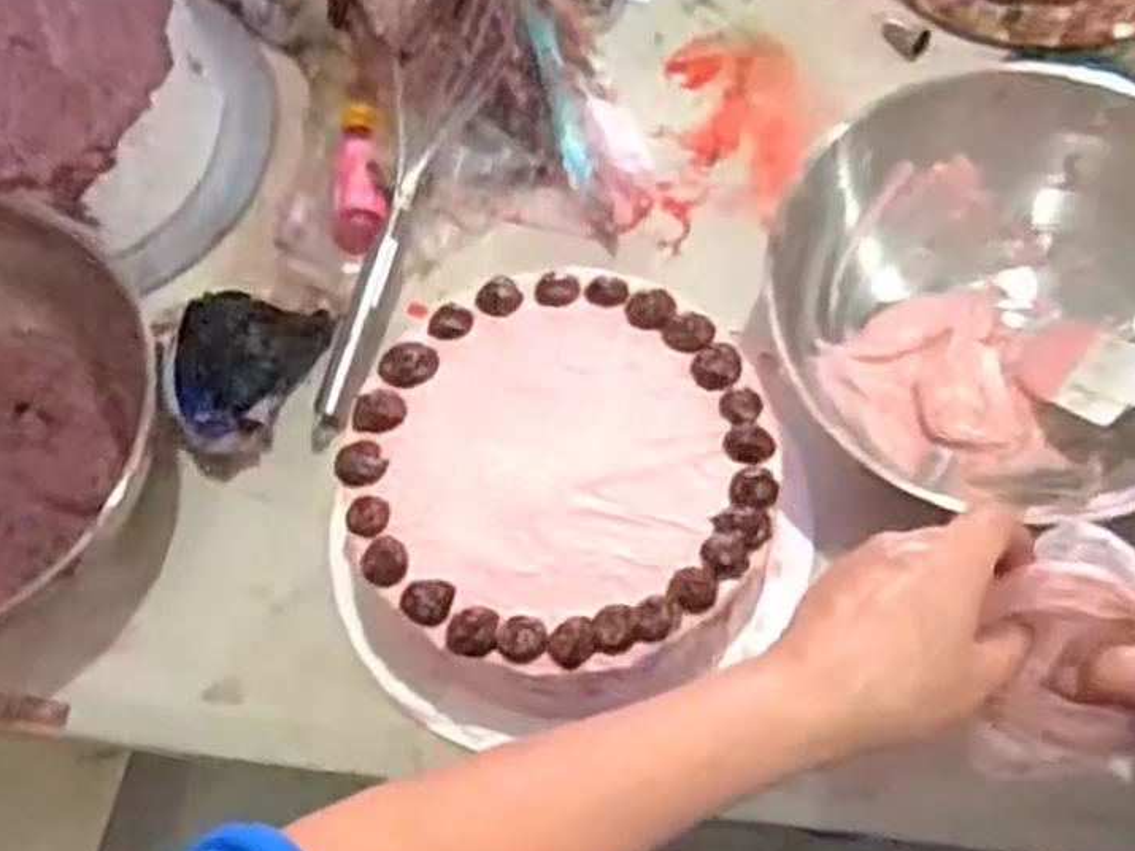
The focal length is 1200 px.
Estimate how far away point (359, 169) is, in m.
0.67
